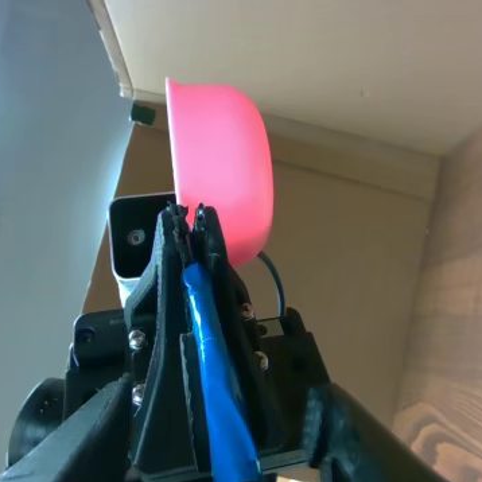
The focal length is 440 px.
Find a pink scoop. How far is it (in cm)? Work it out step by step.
Pixel: (220, 143)
Edge pixels: (174, 175), (271, 165)
Size in pixels = √((271 − 174)² + (175 − 165)²) = 98 px
True size ≈ 3.4 cm
Distance from the camera = focal length × true size ÷ size in pixels = 440 × 3.4 ÷ 98 = 15.3 cm
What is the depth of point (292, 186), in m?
1.01
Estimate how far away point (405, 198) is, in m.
1.00
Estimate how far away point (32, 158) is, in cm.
255.6
